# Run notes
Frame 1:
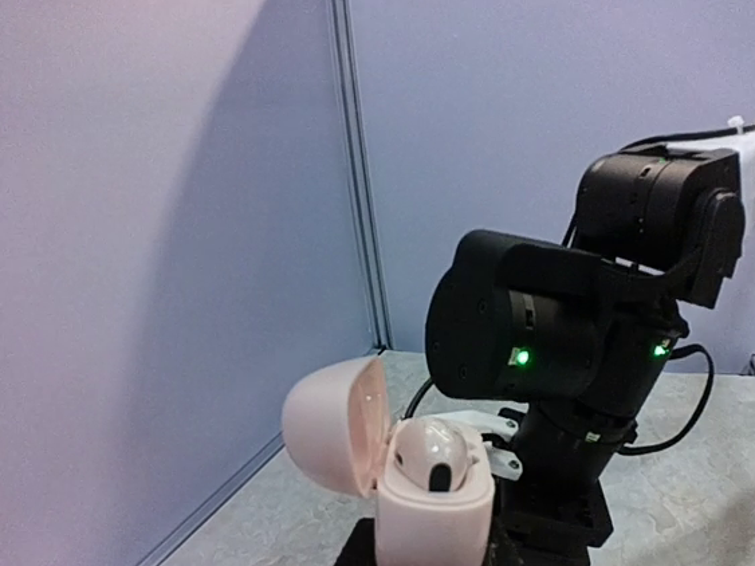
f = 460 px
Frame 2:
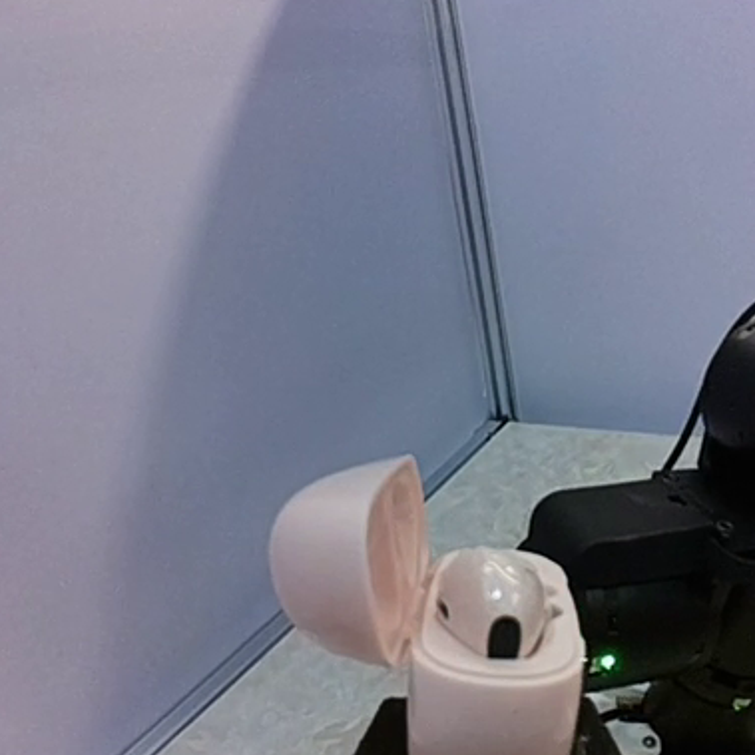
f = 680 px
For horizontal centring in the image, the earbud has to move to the left.
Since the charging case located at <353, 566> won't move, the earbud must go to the left in the image to meet it.
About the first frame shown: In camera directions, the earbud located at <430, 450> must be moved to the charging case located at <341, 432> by 0.6 in to the left, 0.1 in up and 0.1 in back.
